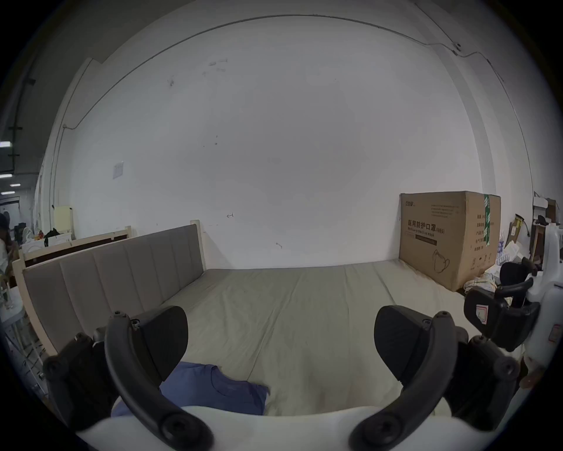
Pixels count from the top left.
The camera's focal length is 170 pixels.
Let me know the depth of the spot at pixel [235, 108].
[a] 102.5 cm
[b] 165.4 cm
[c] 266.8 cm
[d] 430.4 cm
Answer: a
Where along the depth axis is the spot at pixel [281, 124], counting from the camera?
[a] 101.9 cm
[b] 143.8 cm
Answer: a
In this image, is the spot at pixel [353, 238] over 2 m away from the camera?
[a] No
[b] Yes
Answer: a
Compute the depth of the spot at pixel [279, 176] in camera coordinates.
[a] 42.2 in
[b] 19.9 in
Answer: a
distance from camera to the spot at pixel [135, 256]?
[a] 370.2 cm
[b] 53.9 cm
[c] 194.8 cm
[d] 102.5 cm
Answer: b
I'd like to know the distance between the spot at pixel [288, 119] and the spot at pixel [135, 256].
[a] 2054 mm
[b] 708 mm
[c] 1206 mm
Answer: c
